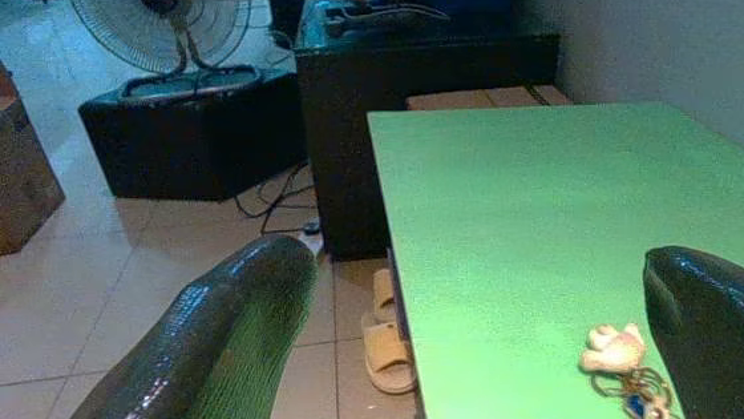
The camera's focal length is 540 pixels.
Prompt: If the small cream plush charm at [615, 353] is dragged toward the fan at [176, 4], which side of the small cream plush charm at [615, 353] trails, right or left?
Response: Right.

Prompt: If the image were wrongly displayed as its mirror image, which way would one look from the small cream plush charm at [615, 353] to find the fan at [176, 4], left or right?
Response: Right.

Prompt: To make 'the fan at [176, 4] is ___ the camera than the small cream plush charm at [615, 353]' false, which would you put in the blank, farther from or closer to?
Response: Closer to.

